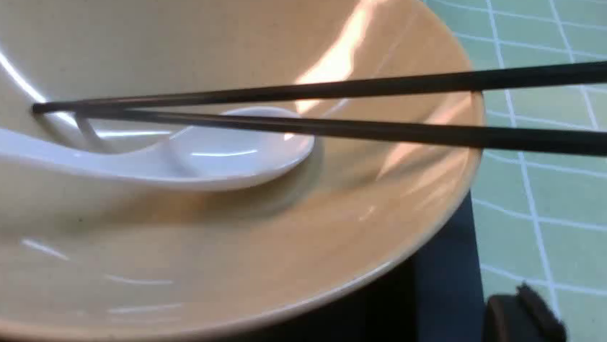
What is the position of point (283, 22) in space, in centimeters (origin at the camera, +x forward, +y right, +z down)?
(27.6, -0.8, -6.3)

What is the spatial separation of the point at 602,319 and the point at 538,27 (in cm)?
22.9

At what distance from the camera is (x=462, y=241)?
23.7cm

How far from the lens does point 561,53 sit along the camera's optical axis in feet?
1.328

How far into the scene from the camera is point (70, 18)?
0.932 feet

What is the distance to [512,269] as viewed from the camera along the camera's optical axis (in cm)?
28.0

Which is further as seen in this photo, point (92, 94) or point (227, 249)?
point (92, 94)

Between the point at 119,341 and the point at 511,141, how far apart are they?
0.113m

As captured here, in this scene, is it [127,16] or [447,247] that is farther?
[127,16]

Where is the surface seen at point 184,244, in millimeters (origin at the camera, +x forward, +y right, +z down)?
(248, -44, 28)

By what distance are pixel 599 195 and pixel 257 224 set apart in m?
0.177

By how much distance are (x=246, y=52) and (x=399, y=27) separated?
0.069 meters

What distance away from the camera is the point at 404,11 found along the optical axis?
0.249 metres

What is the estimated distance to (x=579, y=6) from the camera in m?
0.454

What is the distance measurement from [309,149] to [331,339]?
0.075m

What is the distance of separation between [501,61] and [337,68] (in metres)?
0.164

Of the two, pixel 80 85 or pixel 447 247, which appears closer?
pixel 447 247

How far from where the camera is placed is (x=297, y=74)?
0.281 meters

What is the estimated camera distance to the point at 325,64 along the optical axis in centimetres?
27.4

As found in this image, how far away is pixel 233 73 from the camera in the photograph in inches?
11.33

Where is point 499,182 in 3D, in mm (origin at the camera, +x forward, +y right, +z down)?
(319, 97, 6)
